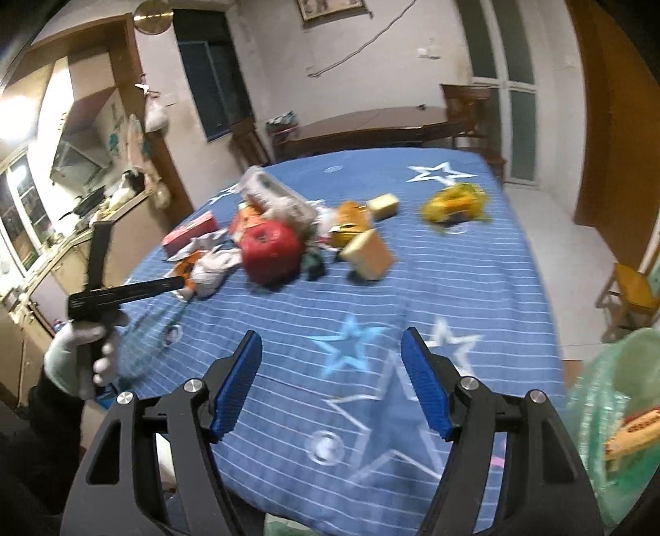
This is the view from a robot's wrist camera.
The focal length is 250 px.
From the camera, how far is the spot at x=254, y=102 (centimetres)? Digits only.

191.9

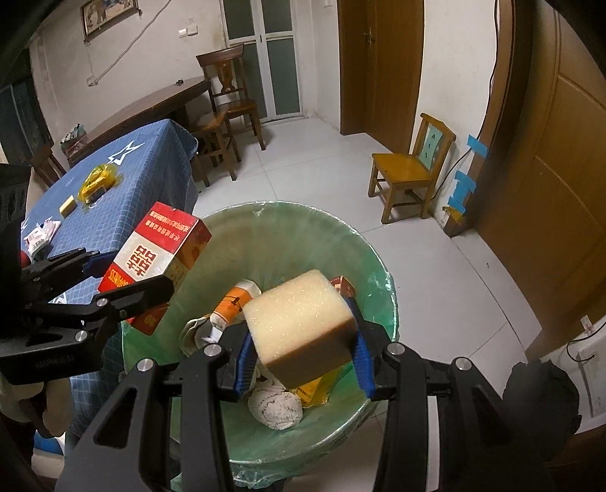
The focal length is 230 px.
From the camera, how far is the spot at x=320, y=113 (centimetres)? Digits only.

206.3

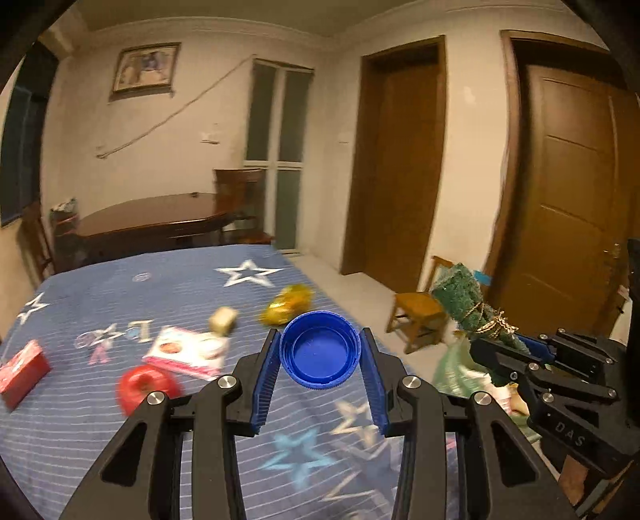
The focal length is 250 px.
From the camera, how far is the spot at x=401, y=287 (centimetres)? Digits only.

228.2

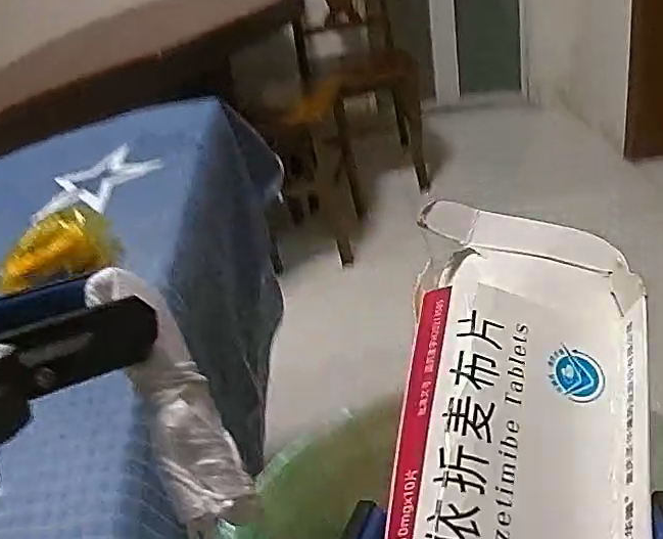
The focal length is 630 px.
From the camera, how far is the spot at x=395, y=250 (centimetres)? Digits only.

169.9

